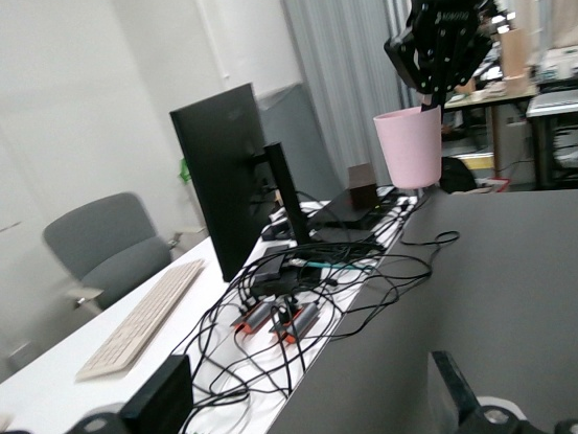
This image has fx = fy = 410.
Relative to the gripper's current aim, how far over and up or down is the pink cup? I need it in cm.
Move the gripper 9.6 centimetres right and 14.4 centimetres up.
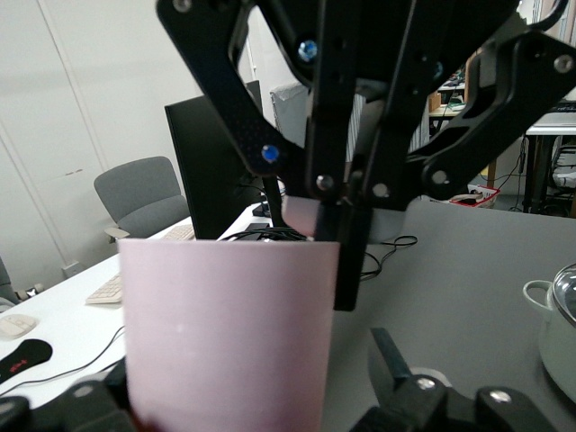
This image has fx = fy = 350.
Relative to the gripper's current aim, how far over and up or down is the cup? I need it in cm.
Move the gripper 0.6 centimetres left and 4.2 centimetres up.
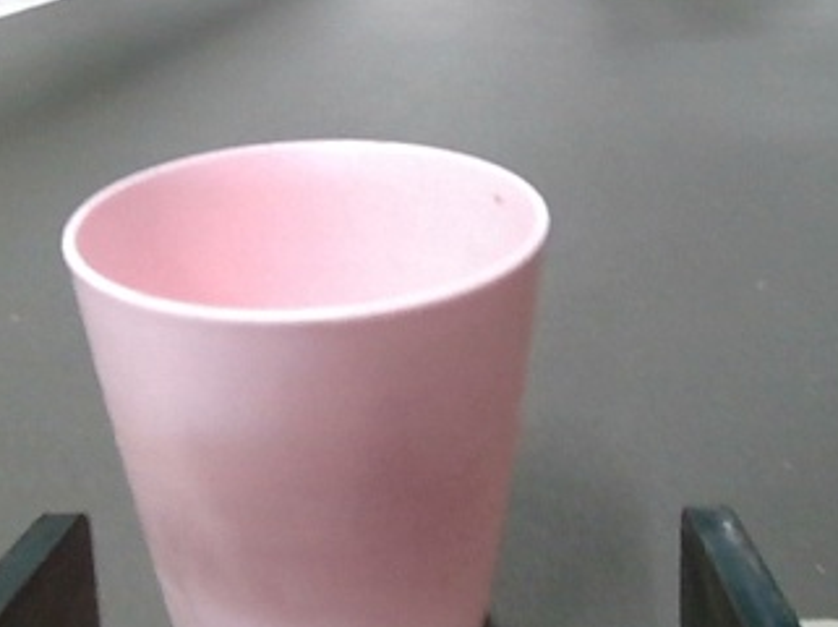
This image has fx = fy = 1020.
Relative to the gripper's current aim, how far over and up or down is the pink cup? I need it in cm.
Move the gripper 0.7 centimetres left and 2.9 centimetres up.
